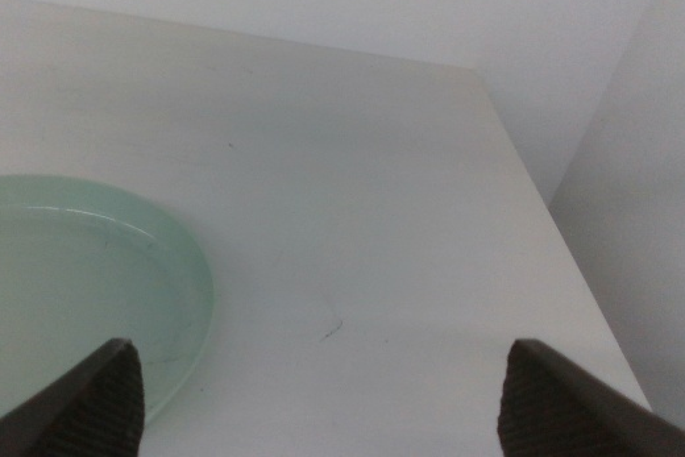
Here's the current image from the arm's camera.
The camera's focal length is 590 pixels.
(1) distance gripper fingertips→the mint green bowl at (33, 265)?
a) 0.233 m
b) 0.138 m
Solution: a) 0.233 m
